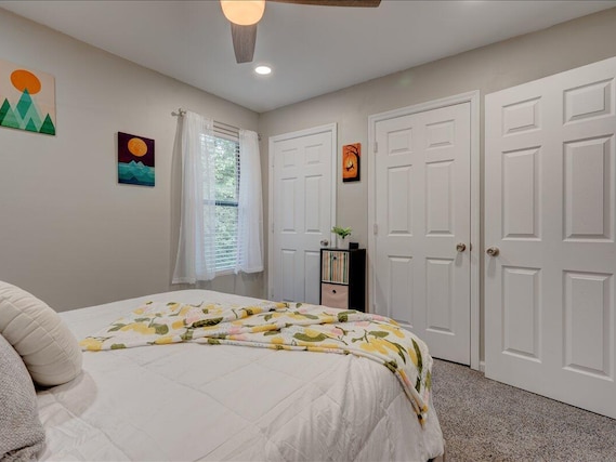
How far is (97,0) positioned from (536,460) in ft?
11.9

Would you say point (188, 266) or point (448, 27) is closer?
point (448, 27)

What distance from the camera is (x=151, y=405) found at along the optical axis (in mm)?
835

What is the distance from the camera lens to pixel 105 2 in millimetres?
1973

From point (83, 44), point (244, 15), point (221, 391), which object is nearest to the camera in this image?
point (221, 391)

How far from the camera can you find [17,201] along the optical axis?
6.82ft

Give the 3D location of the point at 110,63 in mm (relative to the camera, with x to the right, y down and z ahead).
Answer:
(-1661, -1412, 2572)

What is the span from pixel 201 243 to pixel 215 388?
7.92 ft

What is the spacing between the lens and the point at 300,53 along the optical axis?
8.53 ft

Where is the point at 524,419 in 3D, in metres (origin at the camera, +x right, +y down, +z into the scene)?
(1.30, 1.13, 1.96)

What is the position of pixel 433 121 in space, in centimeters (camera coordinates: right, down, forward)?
(110, -96, 283)

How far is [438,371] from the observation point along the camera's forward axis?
2575mm

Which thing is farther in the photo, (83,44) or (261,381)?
(83,44)

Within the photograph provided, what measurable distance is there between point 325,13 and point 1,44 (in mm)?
2169

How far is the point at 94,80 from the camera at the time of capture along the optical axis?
97.3 inches

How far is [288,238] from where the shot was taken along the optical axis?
3.78 meters

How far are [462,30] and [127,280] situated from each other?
132 inches

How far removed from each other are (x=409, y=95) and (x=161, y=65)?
227 centimetres

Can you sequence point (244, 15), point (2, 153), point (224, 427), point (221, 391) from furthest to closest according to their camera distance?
1. point (2, 153)
2. point (244, 15)
3. point (221, 391)
4. point (224, 427)

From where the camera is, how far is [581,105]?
6.90 ft

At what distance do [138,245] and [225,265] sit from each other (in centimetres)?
101

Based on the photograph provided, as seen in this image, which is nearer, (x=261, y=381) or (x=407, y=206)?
(x=261, y=381)

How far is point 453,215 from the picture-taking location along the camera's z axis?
273 centimetres
